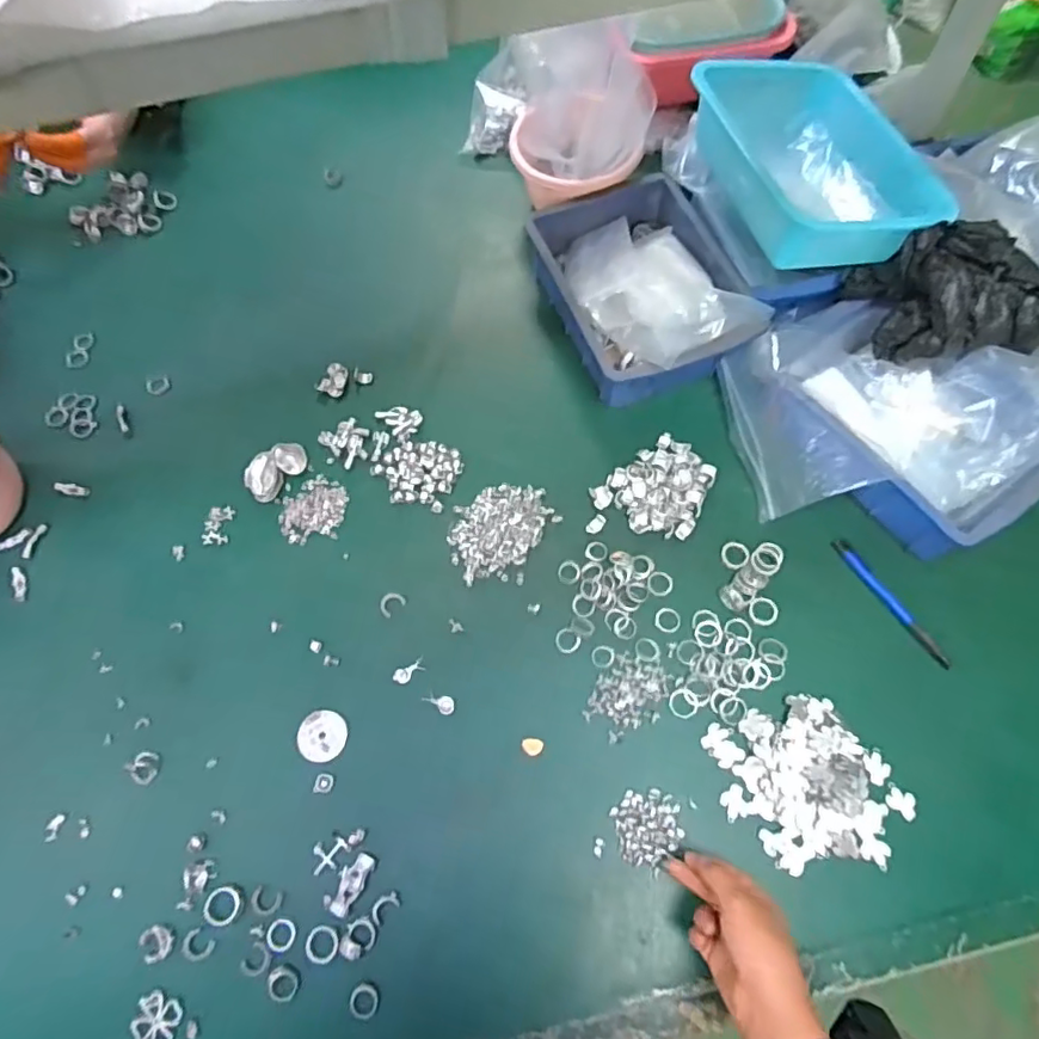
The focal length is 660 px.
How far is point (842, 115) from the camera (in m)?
0.646
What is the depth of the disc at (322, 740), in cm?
58.1
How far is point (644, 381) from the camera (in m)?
0.672
